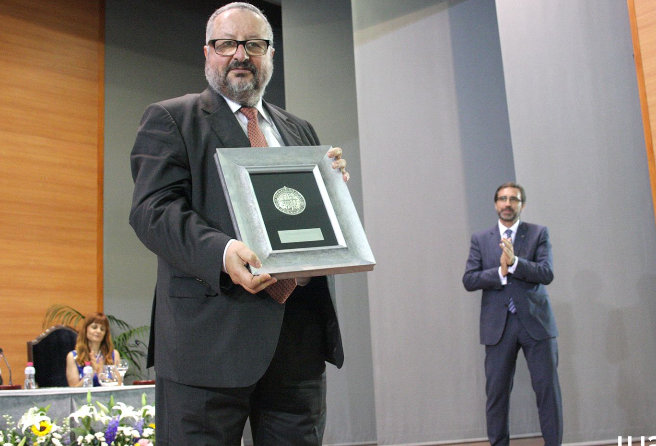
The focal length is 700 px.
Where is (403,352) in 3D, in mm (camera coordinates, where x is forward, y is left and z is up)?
(5369, -578, -994)

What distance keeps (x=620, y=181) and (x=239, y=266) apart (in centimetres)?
395

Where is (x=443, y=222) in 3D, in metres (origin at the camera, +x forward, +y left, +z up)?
(5.52, -0.91, 0.00)

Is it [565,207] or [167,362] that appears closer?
[167,362]

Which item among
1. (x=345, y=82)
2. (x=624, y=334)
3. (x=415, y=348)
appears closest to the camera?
(x=624, y=334)

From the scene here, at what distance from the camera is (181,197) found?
134 centimetres

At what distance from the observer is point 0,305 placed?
19.0 ft

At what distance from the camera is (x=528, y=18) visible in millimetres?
4793

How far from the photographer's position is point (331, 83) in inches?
252

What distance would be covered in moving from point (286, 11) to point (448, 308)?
3.18 metres

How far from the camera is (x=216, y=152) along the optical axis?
1357 millimetres

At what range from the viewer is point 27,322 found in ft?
19.4

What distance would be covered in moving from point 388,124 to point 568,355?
2296 millimetres

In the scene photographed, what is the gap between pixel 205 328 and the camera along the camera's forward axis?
128 centimetres

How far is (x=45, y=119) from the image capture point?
6294 millimetres

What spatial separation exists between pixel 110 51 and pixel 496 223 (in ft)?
13.2

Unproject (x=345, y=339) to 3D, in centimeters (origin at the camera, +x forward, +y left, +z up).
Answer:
(592, -15, -98)

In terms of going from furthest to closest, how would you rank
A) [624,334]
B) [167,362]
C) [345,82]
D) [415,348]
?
[345,82] > [415,348] > [624,334] > [167,362]

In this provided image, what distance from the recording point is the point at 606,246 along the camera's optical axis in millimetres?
4477

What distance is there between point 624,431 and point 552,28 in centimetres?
268

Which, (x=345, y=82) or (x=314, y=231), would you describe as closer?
(x=314, y=231)

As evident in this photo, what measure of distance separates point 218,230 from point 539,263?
9.23ft
